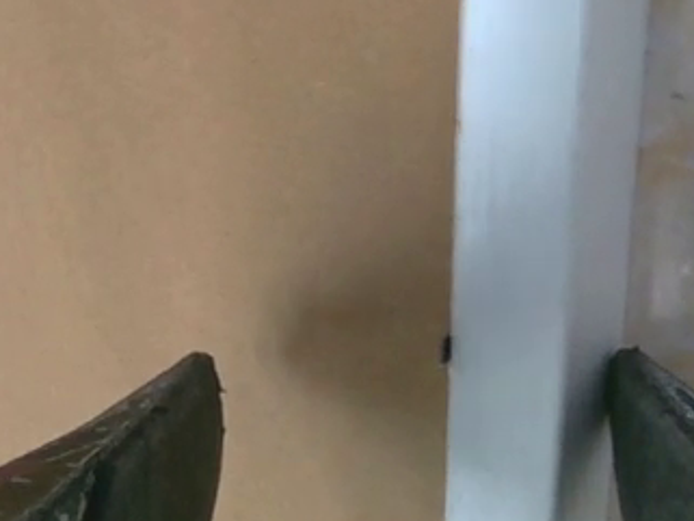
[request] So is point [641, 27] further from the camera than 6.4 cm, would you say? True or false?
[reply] true
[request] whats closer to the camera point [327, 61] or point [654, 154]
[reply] point [654, 154]
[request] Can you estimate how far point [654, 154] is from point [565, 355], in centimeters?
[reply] 3.4 cm
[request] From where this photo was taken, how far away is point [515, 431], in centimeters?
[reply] 13.9 cm
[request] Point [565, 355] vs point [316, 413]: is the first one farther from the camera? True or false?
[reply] false
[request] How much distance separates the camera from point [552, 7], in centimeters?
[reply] 12.4 cm
